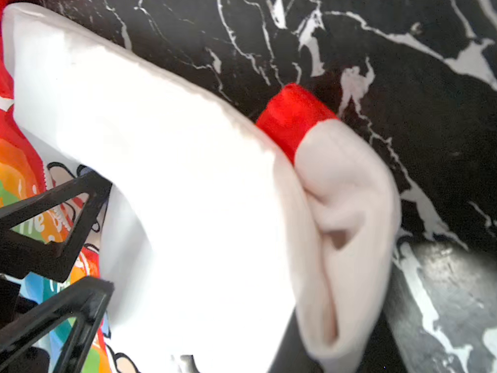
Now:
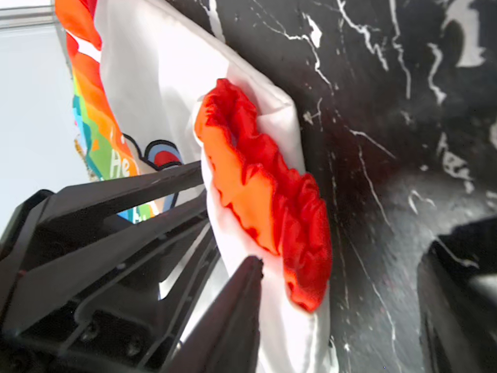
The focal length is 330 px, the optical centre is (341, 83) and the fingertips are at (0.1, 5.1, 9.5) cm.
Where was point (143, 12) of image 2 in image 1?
[64, 42]
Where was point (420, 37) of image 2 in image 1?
[287, 58]
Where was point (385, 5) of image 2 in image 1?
[262, 37]
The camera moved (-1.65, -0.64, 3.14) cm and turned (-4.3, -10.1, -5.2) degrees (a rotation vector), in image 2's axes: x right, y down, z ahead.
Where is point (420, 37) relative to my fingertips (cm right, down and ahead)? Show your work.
Match in image 1: (287, 58)
Lens distortion: small
With the camera's turn undone = (287, 58) rotated by (4.3, 10.1, 5.2) degrees = (349, 31)
Disparity in x = 349 - 420 = -71 px
Pixels from centre = 349 - 341 = 8 px
Depth = (focal length * move right - pixels from centre * move ahead) / disparity = (330 * (-1.65) - 8 * 3.14) / (-71) = (-544.5 - 25.12) / (-71) = -569.62 / (-71) = 8.0 cm
Right of the camera = (x - centre x) * depth / focal length = (420 - 341) * 8.0 / 330 = 1.9 cm
Down from the camera = (y - centre y) * depth / focal length = (37 - 83) * 8.0 / 330 = -1.1 cm
Offset = (right, down, depth) - fingertips = (1.9, -1.1, 8.0) - (0.1, 5.1, 9.5) = (1.8, -6.2, -1.5) cm
Between the fingers? no
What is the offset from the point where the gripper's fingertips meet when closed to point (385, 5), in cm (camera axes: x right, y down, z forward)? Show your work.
Match in image 1: (262, 37)
Lens distortion: small
With the camera's turn undone = (262, 37) rotated by (4.3, 10.1, 5.2) degrees = (326, 9)
Disparity in x = 326 - 385 = -59 px
Pixels from centre = 326 - 341 = -15 px
Depth = (focal length * move right - pixels from centre * move ahead) / disparity = (330 * (-1.65) - (-15) * 3.14) / (-59) = (-544.5 - (-47.1)) / (-59) = -497.4 / (-59) = 8.4 cm
Right of the camera = (x - centre x) * depth / focal length = (385 - 341) * 8.4 / 330 = 1.1 cm
Down from the camera = (y - centre y) * depth / focal length = (5 - 83) * 8.4 / 330 = -2.0 cm
Offset = (right, down, depth) - fingertips = (1.1, -2.0, 8.4) - (0.1, 5.1, 9.5) = (1.0, -7.1, -1.1) cm
Between the fingers? no
